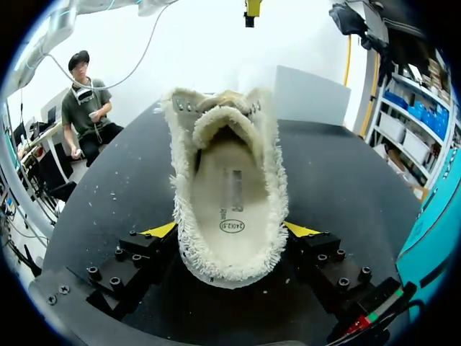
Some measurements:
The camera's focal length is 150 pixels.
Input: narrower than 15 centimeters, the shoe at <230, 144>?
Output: Yep
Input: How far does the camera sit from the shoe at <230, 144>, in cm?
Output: About 15.4 centimeters
